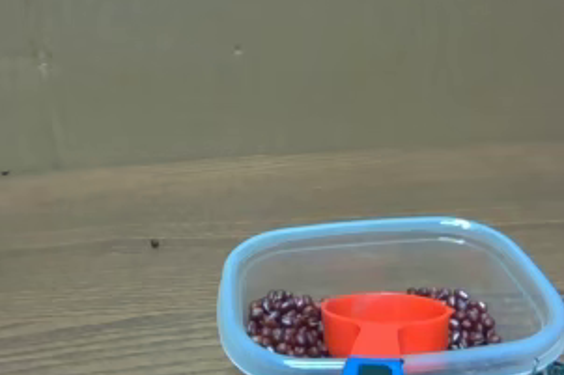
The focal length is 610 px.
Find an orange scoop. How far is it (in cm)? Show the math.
Pixel: (391, 325)
Endpoints: (324, 325), (447, 325)
Size in pixels = 447 − 324 = 123 px
Real size ≈ 5.9 cm
Depth = focal length × real size / size in pixels = 610 × 5.9 / 123 = 29.3 cm
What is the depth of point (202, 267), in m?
0.46
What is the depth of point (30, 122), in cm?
61.7
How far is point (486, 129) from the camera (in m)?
0.62
